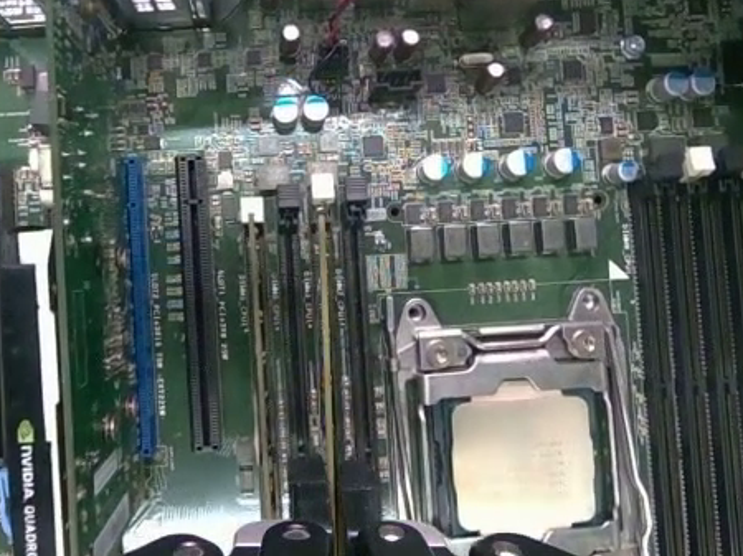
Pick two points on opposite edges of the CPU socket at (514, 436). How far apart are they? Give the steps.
True size ≈ 7.7 cm
Opposite edges: (392, 444), (631, 430)
Size in pixels = √((631 - 392)² + (444 - 430)²) = 239 px
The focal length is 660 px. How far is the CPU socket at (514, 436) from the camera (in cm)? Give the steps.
Distance from the camera = focal length × true size / size in pixels = 660 × 7.7 / 239 = 21.3 cm
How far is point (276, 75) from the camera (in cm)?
21.1
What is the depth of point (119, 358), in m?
0.174
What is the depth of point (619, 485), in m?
0.205
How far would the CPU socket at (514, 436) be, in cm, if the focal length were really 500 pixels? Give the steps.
Distance from the camera = focal length × true size / size in pixels = 500 × 7.7 / 239 = 16.1 cm
